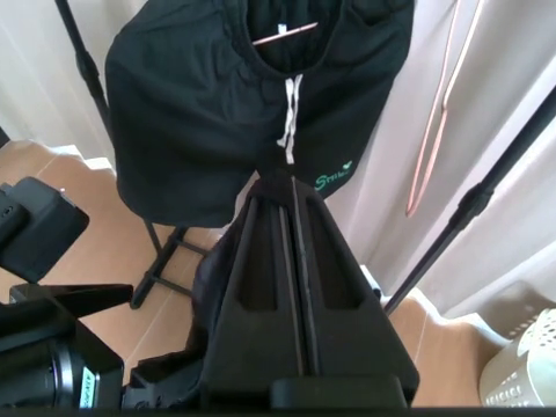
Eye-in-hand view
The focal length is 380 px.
Out of the spot at pixel (484,266) and the spot at pixel (351,162), which is closer in?
Answer:
The spot at pixel (351,162)
Under 2000 mm from the camera, the spot at pixel (506,287)?
Answer:
Yes
Compared with the spot at pixel (522,119), is the spot at pixel (0,161) farther from the camera?
Answer:
Yes
